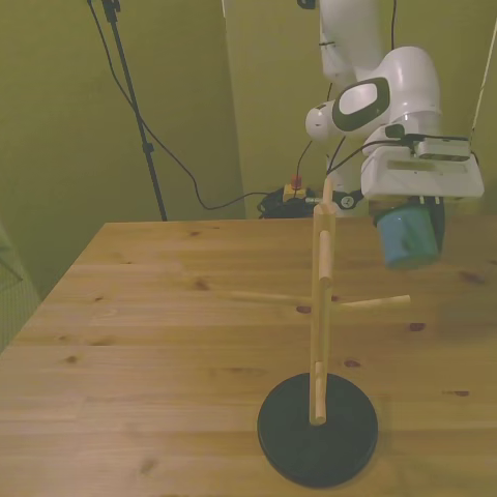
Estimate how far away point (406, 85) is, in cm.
64.0
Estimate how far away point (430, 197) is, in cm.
63.0
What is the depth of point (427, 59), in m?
0.66
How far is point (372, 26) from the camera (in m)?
0.77
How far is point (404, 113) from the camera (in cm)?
63.9
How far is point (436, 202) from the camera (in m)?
0.63
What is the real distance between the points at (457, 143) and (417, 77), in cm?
12.7
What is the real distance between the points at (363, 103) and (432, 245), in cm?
29.1
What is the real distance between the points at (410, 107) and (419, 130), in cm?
4.4
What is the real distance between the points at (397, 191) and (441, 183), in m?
0.07
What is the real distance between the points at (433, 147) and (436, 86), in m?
0.11
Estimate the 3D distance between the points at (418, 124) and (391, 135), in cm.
4.7
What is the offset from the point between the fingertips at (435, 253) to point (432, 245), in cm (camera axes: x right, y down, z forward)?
-0.8, -1.1, -0.9
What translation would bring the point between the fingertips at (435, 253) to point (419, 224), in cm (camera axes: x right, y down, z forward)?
-2.0, -4.5, 1.0
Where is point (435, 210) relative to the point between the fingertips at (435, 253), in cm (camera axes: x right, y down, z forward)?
0.2, -6.5, 0.4
